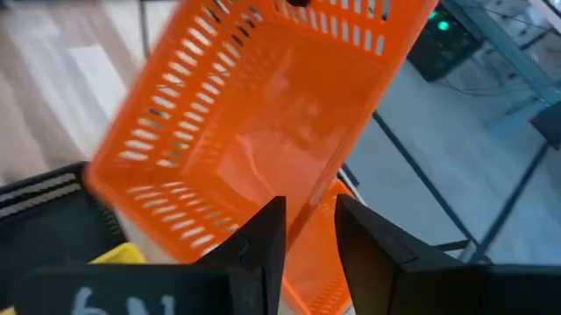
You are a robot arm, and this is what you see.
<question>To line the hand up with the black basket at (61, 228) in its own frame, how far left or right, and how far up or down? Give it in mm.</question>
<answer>Move 272mm left and 137mm down.</answer>
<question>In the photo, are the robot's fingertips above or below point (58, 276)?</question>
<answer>In the photo, the robot's fingertips are above point (58, 276).</answer>
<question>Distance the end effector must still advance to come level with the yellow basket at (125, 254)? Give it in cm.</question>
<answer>The yellow basket at (125, 254) is 15.0cm ahead.</answer>
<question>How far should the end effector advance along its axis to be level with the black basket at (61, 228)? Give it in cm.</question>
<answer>Roughly 18.3cm.</answer>
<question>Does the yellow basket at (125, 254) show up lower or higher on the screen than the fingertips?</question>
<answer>The yellow basket at (125, 254) is lower in the camera image.</answer>
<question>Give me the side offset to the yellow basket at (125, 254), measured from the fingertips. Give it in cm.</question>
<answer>Looks like 18.1cm left.</answer>
